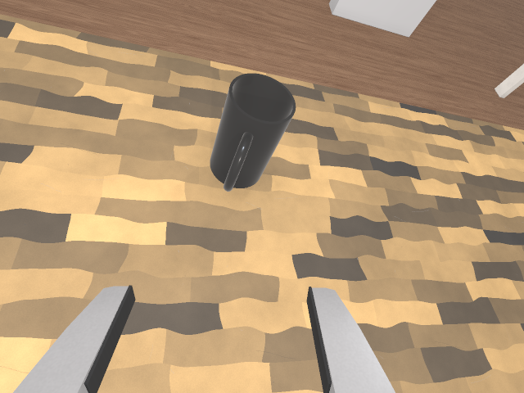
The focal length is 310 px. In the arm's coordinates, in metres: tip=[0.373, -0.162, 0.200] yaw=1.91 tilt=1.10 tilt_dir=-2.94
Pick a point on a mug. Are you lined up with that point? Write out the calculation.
Mug: pixel (239, 124)
Where the gripper would land if lowered vertically: (181, 343)
Offset right in the image ≈ 0.023 m
Offset up in the image ≈ 0.175 m
Image right, in the arm's axes = (cos(yaw), sin(yaw)) = (cos(1.91), sin(1.91)) = (-0.333, 0.943)
Image up, in the arm's axes = (-sin(yaw), cos(yaw)) = (-0.943, -0.333)
Move = offset right · image right + offset up · image up = 0.023 · (-0.333, 0.943) + 0.175 · (-0.943, -0.333) = (-0.173, -0.037) m
Target = tip + move = (0.373, -0.162) + (-0.173, -0.037) = (0.200, -0.199) m
Distance to move = √((-0.173)² + (-0.037)²) = 0.177 m
Lined up (within 0.02 m)? 0.177 ≥ 0.02, so no
